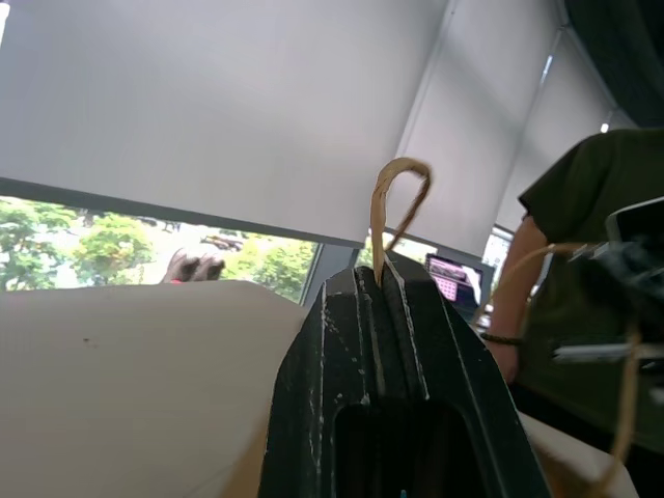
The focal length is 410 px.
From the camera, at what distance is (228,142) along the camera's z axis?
35.35 inches

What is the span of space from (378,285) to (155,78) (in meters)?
0.82

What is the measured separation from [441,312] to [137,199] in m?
0.83

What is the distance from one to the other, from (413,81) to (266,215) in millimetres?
614

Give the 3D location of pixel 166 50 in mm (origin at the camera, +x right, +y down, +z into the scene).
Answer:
(-302, -369, 742)

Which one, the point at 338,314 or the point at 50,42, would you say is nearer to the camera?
the point at 338,314

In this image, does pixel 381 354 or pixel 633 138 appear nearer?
pixel 381 354

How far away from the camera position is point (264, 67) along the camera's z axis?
894 millimetres

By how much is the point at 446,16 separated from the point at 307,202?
2.394ft

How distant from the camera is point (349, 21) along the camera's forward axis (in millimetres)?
999

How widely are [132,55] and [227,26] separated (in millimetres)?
204

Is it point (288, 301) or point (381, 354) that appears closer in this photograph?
point (381, 354)

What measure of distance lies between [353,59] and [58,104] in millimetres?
681

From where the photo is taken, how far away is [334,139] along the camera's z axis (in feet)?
3.54

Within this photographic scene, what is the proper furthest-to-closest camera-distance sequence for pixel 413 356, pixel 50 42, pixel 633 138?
1. pixel 633 138
2. pixel 50 42
3. pixel 413 356

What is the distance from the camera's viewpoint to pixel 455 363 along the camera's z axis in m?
0.06

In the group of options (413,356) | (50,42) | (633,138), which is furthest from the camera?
(633,138)

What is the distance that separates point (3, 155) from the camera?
0.62 m

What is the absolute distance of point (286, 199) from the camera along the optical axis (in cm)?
104.1

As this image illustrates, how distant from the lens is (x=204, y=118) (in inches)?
33.37

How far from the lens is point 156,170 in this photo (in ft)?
2.66

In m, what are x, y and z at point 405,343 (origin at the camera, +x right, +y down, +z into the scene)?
(0.012, 0.015, 0.064)

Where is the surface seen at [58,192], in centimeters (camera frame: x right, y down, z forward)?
(-46.5, -10.0, 68.9)
